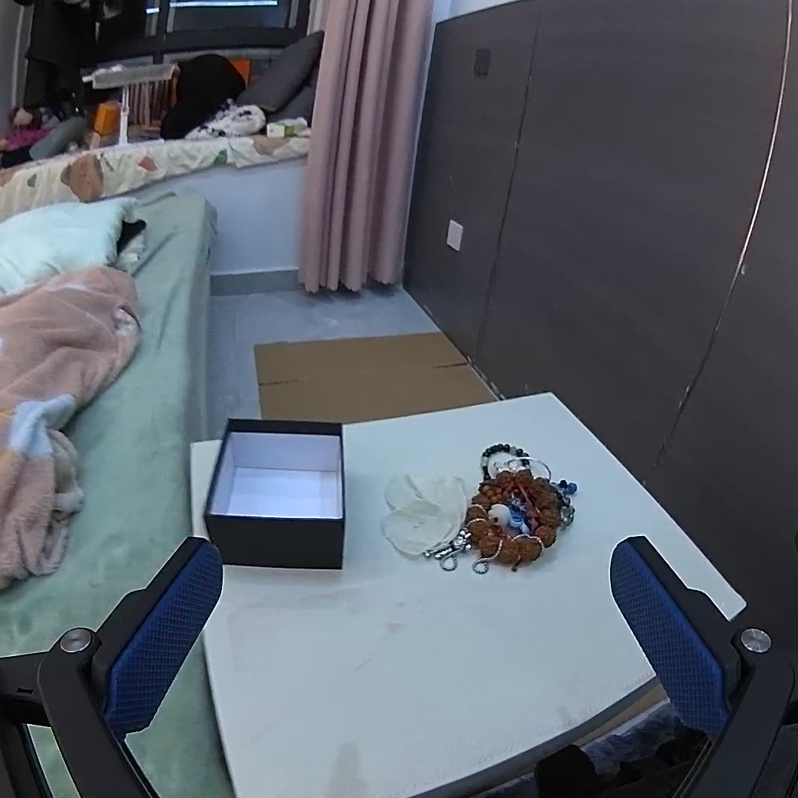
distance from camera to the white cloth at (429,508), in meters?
The white cloth at (429,508) sits about 0.405 m away.
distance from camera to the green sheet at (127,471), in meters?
The green sheet at (127,471) sits about 0.392 m away.
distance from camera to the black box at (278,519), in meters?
The black box at (278,519) sits about 0.307 m away.
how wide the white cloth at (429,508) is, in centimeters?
About 6.6 cm.
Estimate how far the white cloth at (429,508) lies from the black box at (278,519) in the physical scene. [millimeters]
It's about 147 mm.
